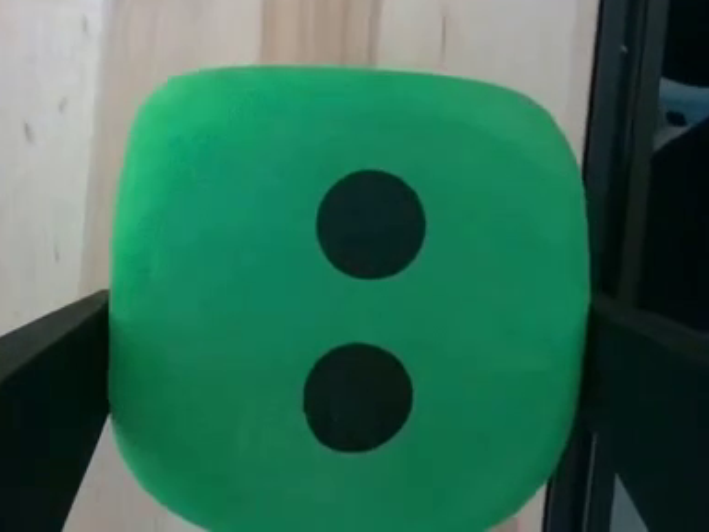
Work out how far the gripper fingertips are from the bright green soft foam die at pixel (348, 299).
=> 0.021 m
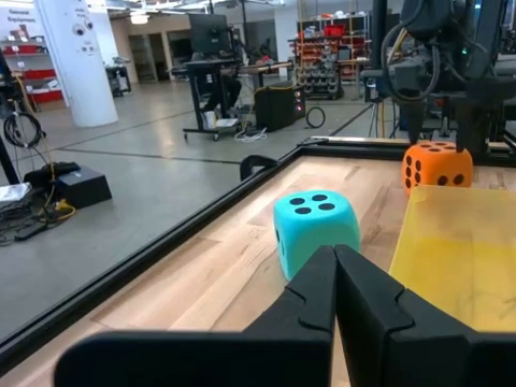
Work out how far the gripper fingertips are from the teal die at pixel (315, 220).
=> 0.236 m
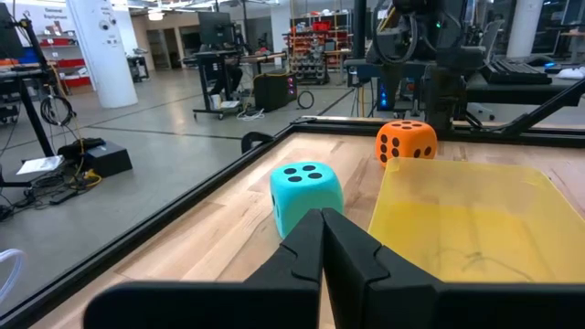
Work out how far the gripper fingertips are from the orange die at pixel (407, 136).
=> 0.441 m
